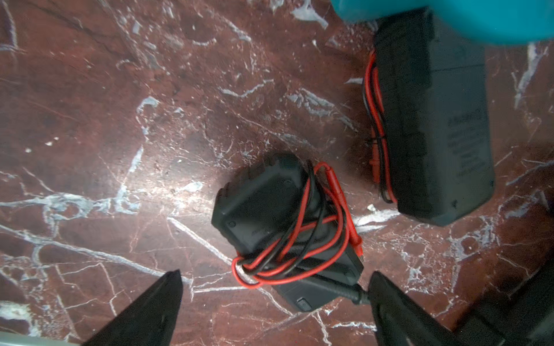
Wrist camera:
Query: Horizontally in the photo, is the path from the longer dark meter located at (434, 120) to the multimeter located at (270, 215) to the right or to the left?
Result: Left
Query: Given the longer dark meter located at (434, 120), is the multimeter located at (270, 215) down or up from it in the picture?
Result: Down
